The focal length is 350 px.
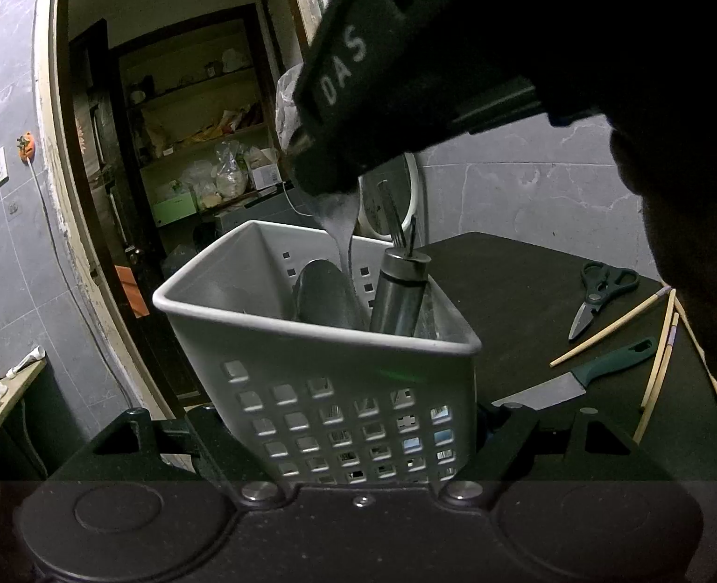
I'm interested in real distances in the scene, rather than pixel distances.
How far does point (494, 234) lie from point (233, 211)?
0.84 m

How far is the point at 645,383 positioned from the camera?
20.5 centimetres

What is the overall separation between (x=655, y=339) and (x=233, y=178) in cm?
207.6

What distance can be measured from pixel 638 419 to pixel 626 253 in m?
0.29

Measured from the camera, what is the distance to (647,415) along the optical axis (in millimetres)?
177

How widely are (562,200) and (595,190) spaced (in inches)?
2.66

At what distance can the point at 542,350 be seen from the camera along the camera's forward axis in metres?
0.29

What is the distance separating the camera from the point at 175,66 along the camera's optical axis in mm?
1588

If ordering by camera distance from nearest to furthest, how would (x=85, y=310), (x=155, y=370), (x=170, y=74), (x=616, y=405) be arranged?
1. (x=616, y=405)
2. (x=85, y=310)
3. (x=155, y=370)
4. (x=170, y=74)

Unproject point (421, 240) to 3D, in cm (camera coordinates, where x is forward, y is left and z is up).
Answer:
(92.7, -17.0, 13.8)

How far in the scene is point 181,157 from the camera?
1.76m

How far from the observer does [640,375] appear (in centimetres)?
21.5

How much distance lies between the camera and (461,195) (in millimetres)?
699

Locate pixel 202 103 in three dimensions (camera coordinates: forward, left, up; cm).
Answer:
(169.5, 91.7, 111.4)

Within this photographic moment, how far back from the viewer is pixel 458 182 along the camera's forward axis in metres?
0.69

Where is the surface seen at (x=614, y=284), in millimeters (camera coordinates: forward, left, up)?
(347, -315, 12)

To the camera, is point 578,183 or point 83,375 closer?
point 578,183

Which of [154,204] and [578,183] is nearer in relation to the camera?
[578,183]

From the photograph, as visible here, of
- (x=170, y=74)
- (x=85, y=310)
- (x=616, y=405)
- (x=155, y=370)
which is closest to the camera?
(x=616, y=405)

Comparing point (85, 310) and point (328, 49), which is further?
point (85, 310)

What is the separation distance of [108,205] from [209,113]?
833mm

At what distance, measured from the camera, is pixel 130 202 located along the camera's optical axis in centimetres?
130.2

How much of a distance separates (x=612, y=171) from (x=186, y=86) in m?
2.14
